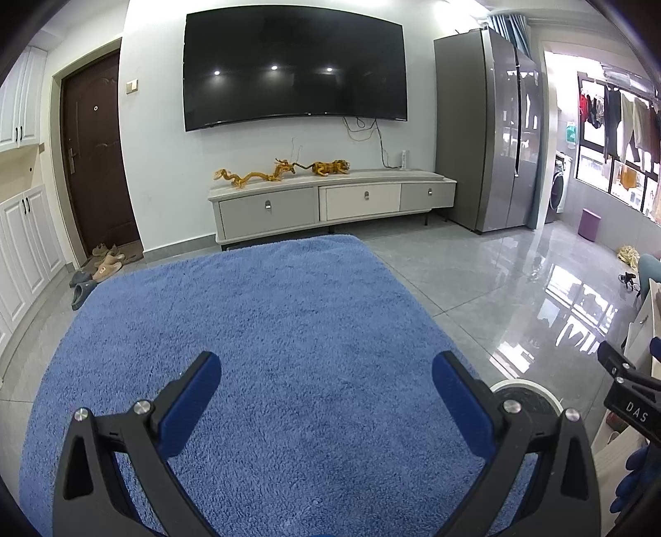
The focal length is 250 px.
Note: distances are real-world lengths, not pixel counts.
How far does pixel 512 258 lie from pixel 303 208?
147.2cm

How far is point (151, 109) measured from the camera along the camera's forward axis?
1.016m

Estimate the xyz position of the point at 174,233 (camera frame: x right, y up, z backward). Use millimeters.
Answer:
(-1032, 307, -1480)

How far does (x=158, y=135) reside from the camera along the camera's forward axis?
1124 mm

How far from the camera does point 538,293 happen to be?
106.1 cm

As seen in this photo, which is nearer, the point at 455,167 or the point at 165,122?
the point at 165,122

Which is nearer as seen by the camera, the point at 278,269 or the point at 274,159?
the point at 278,269

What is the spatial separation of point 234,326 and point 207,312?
2.18 inches

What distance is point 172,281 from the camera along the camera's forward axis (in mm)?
380

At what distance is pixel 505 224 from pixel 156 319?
238.2 cm

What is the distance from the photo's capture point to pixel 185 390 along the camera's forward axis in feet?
0.232

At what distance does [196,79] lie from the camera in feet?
3.232

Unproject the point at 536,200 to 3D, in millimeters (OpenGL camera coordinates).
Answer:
(2072, 772, -1768)

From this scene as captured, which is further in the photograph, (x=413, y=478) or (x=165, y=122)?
(x=165, y=122)

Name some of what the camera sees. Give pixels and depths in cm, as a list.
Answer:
- blue fleece cloth (264, 331): 28.4 cm

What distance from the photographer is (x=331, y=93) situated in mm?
1331

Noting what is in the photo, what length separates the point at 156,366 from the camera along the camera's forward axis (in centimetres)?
23.1

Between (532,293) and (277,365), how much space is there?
4.784 ft
